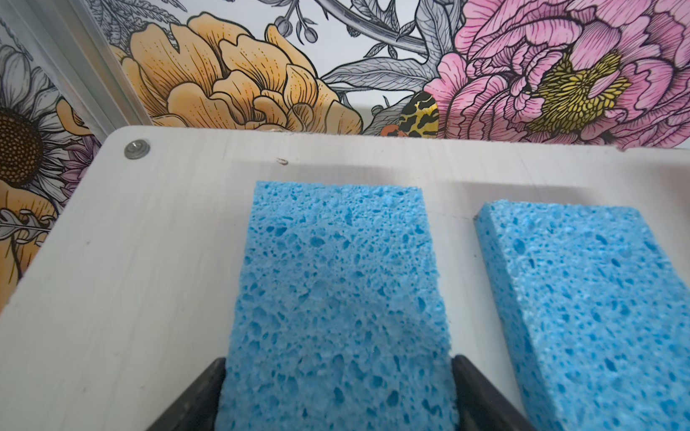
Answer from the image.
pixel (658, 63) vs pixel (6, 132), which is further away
pixel (658, 63)
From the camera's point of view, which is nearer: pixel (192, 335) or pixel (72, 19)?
pixel (192, 335)
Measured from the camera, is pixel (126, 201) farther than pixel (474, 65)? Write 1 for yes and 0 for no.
0
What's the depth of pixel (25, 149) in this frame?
about 226 mm
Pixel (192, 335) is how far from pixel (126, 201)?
about 74 mm
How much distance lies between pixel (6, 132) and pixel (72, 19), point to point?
about 100 mm
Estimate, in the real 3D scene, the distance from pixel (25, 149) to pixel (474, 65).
about 401 mm
